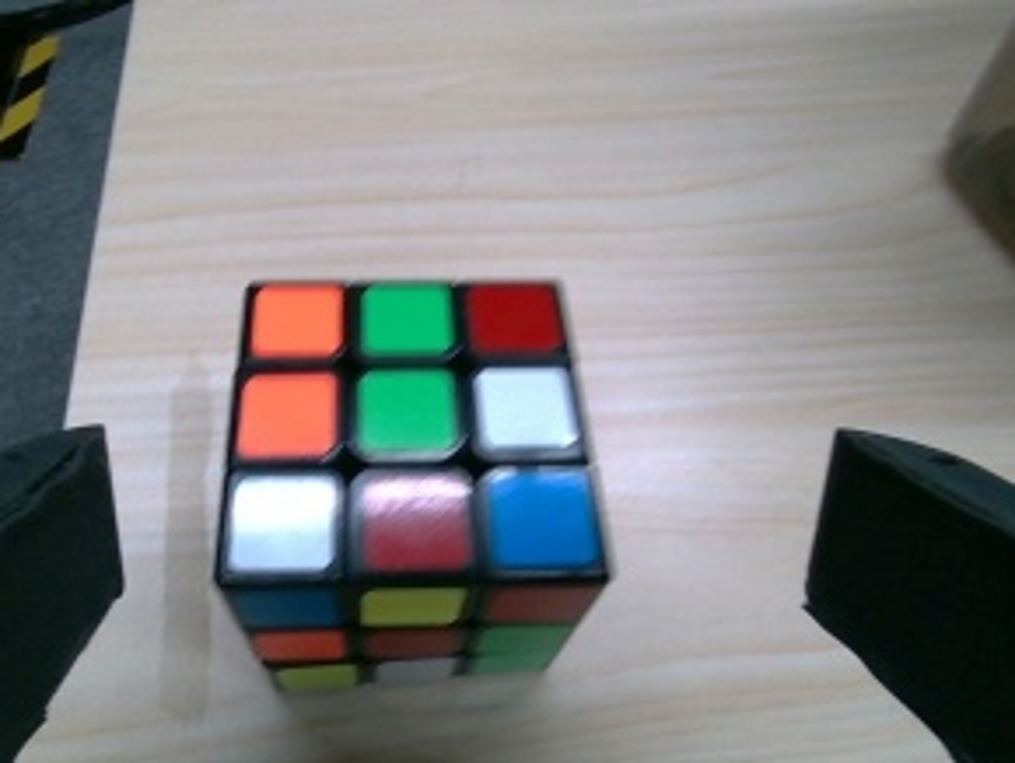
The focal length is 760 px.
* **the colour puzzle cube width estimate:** 5.5 cm
